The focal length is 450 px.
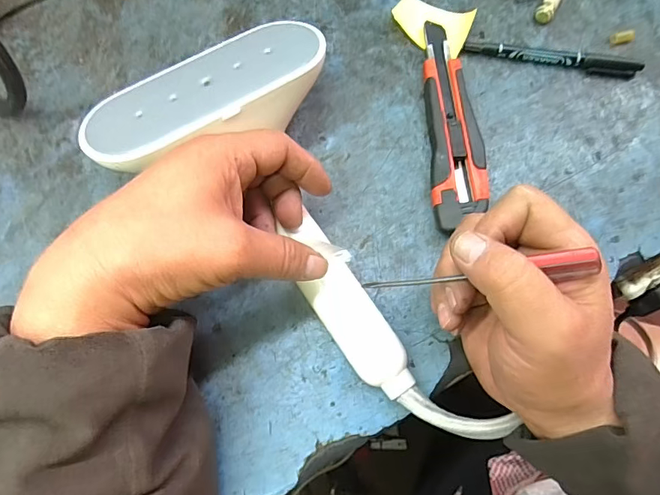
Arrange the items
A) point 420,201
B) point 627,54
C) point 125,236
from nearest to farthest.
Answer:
point 125,236 → point 420,201 → point 627,54

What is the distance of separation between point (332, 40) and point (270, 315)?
233 millimetres

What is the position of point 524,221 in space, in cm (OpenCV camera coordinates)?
(9.8, -1.3, 22.8)

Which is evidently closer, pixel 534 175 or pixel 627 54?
pixel 534 175

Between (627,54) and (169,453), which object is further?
(627,54)

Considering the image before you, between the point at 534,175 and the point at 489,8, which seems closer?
the point at 534,175

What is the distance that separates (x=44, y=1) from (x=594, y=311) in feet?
1.60

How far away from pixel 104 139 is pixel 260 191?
97 millimetres

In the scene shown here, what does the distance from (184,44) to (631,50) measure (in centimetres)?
36.8

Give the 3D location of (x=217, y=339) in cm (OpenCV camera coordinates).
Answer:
(-7.5, 6.1, 30.1)

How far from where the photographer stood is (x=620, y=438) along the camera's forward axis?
21.6 cm

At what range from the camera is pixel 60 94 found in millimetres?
368

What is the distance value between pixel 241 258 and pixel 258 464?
0.463 feet

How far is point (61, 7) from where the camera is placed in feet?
1.30

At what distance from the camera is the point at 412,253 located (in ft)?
1.04

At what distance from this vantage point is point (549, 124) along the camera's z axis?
1.140 feet

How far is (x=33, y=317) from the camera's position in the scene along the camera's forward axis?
0.625ft

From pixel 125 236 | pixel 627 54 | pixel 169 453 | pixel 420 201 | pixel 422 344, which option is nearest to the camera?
pixel 125 236

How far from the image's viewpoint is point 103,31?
1.267ft

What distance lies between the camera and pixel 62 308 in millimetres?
190

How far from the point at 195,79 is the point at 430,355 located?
23.5cm

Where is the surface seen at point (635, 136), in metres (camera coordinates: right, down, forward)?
(0.232, -0.084, 0.343)

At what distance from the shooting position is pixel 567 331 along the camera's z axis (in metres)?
0.20
